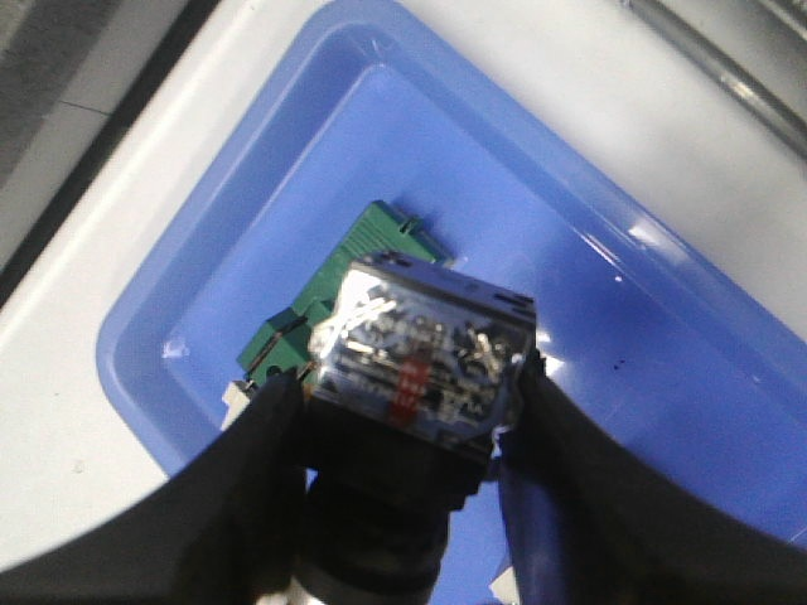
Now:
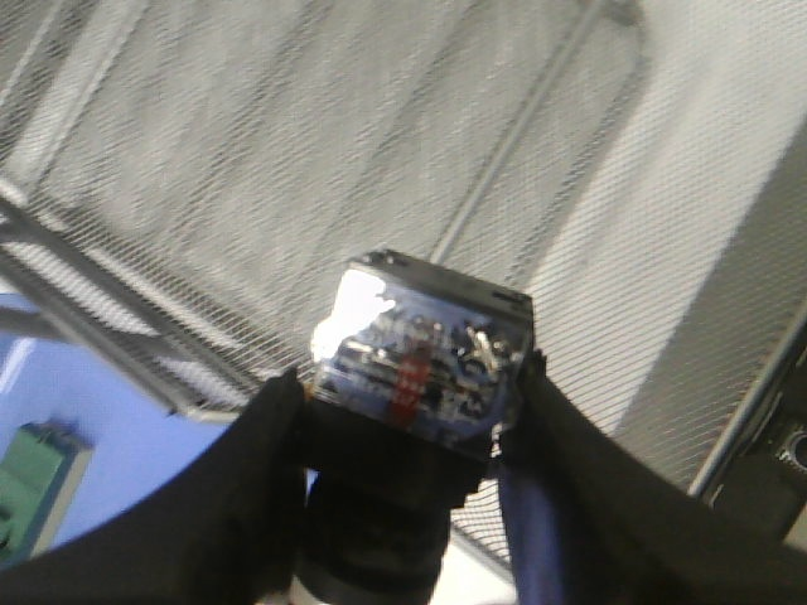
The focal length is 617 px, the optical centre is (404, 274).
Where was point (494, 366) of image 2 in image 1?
moved
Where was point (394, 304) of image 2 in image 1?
moved
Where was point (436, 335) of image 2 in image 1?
moved
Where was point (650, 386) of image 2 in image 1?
out of view
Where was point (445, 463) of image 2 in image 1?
moved
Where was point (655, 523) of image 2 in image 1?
on the gripper
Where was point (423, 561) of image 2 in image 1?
on the gripper
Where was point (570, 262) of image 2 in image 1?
out of view
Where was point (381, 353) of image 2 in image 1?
moved
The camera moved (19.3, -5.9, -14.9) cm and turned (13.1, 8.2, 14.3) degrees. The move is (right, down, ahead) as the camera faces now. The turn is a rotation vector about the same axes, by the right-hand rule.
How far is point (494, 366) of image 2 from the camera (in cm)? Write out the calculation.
Same point in image 1: it moved, so can't triangulate
Depth by eye ≈ 10.5 cm
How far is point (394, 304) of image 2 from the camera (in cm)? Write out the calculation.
Same point in image 1: it moved, so can't triangulate
Depth by eye ≈ 10.7 cm
